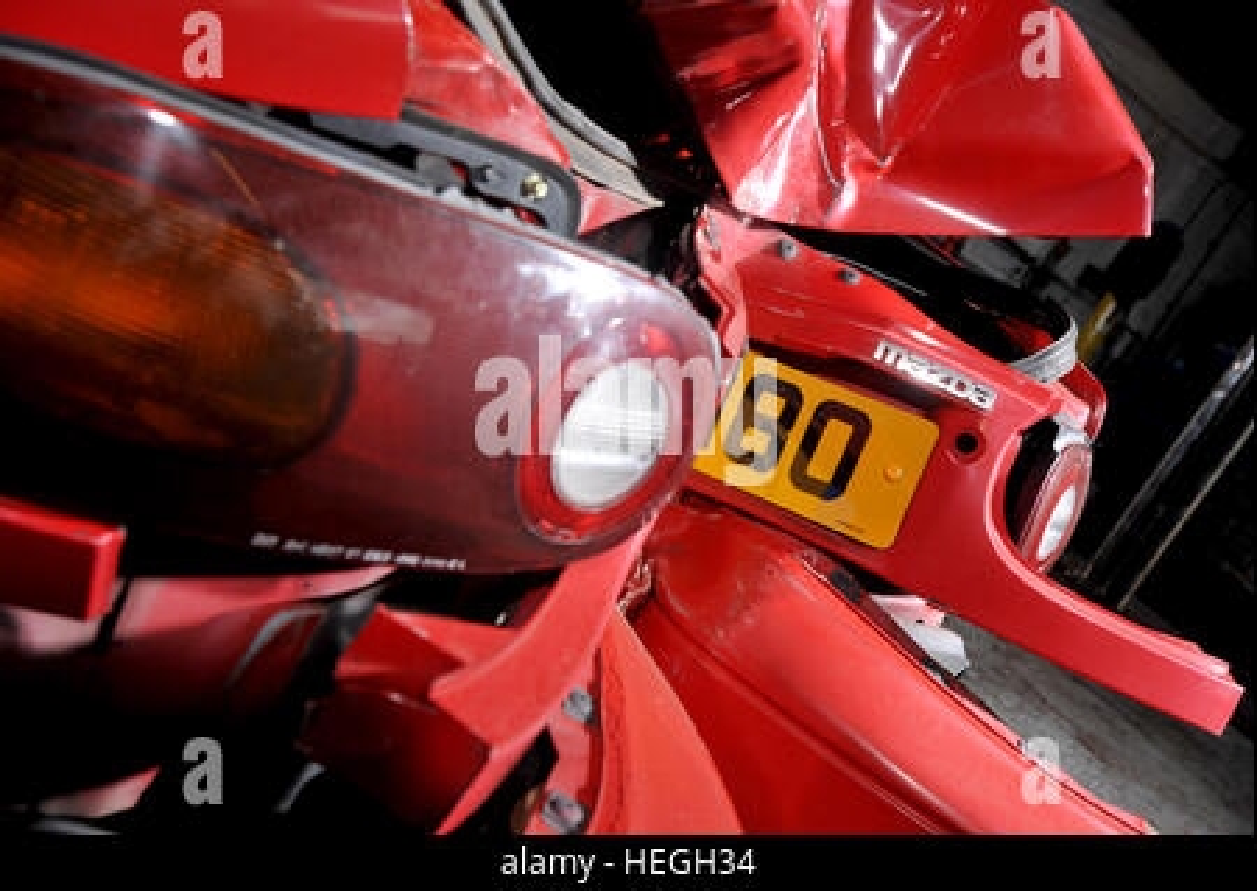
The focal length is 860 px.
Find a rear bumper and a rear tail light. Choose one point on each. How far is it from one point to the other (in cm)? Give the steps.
Rear bumper: at (831, 702), depth ≈ 61.2 cm
Rear tail light: at (1051, 498), depth ≈ 78.3 cm
Offset in the image plane ≈ 27.7 cm
Depth offset = 78.3 − 61.2 = 17.1 cm
Straight-line distance = √(offset in the image plane² + depth offset²) = √(27.7² + 17.1²) = 32.6 cm
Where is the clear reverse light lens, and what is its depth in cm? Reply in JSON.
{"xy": [610, 437], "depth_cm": 45.7}
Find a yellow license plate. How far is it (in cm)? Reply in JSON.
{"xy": [819, 451], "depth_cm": 72.9}
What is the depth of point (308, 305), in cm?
38.5
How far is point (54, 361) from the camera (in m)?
0.379
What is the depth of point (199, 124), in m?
0.370
